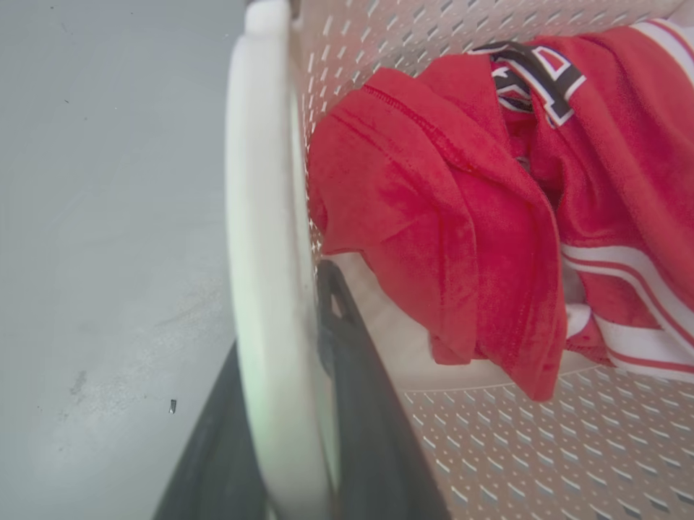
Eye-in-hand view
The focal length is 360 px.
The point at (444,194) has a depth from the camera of 17 centimetres.
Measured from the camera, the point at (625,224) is 18 centimetres away.
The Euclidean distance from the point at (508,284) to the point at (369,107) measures 11 centimetres.
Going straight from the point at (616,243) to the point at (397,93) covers 13 centimetres.
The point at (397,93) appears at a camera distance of 18 centimetres.
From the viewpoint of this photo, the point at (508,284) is 19 centimetres away.
